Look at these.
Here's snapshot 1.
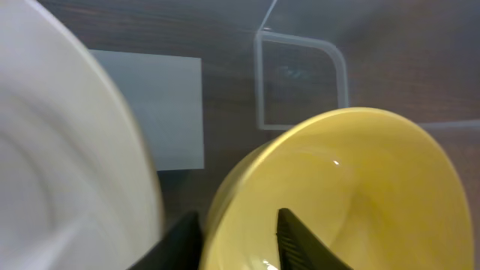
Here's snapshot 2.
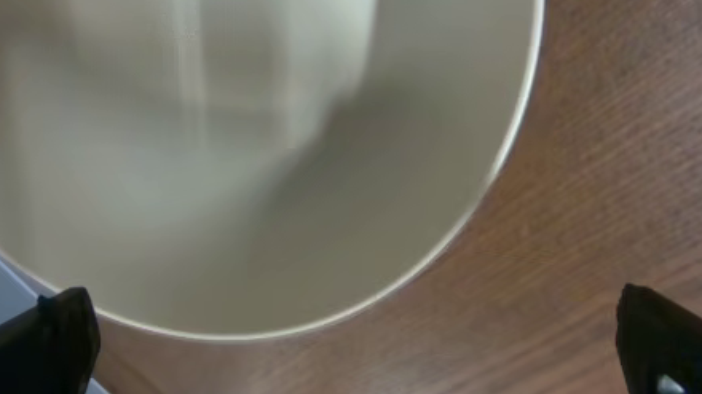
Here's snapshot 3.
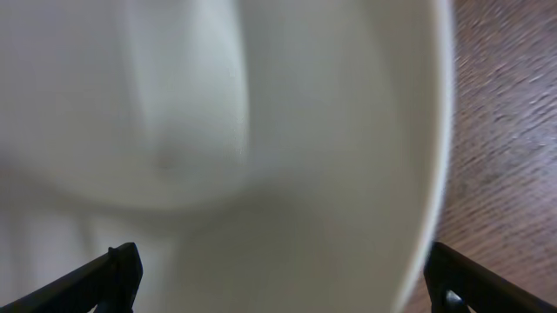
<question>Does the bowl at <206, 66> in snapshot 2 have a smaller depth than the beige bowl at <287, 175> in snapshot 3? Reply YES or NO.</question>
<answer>NO</answer>
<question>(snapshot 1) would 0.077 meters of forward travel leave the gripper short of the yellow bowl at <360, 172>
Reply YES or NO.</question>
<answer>NO</answer>
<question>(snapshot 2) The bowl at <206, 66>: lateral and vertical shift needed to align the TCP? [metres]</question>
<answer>0.050 meters left; 0.014 meters up</answer>
